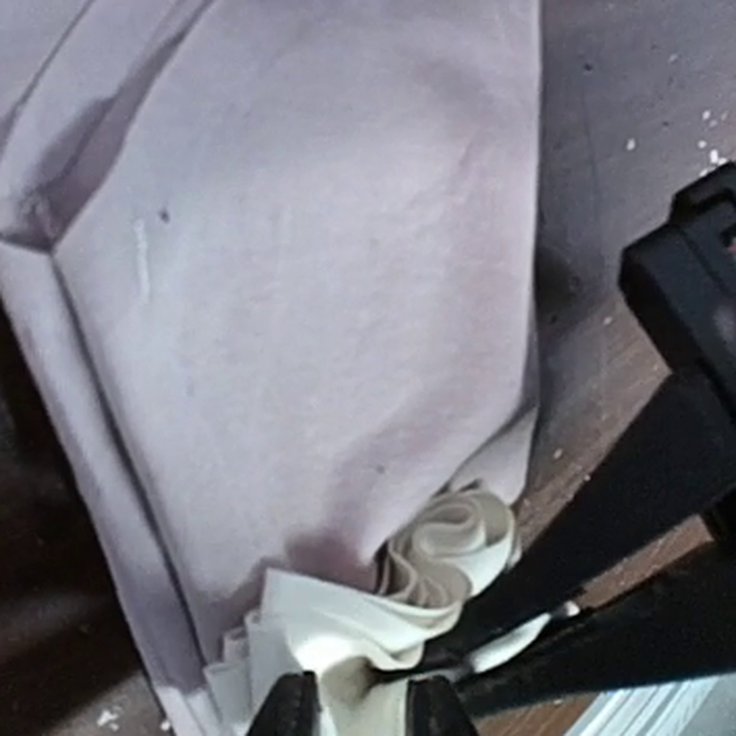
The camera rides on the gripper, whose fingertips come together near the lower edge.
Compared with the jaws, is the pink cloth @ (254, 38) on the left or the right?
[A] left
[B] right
A
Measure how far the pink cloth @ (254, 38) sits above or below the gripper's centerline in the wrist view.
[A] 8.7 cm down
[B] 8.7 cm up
B
